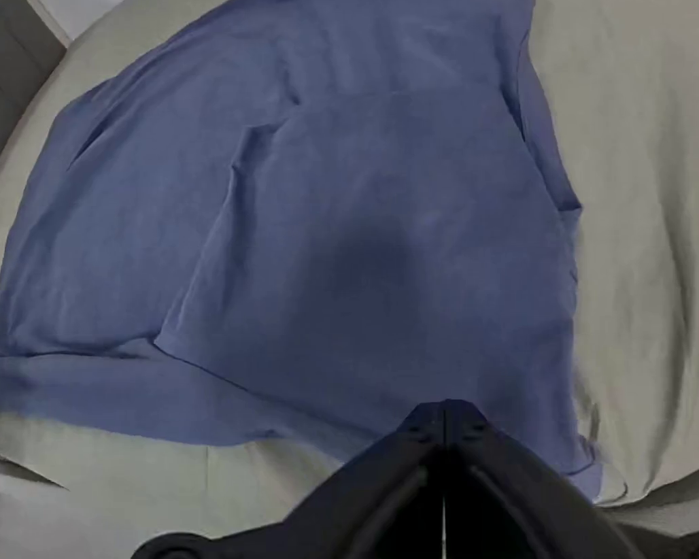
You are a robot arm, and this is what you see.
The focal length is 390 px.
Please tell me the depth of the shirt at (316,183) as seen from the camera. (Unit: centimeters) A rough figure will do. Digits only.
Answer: 21
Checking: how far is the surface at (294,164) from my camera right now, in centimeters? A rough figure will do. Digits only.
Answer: 22
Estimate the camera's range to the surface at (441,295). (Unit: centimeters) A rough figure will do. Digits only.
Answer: 17
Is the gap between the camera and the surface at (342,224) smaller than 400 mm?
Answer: yes
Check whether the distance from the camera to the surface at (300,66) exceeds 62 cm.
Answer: no
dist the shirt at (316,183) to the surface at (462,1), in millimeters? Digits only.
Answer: 204
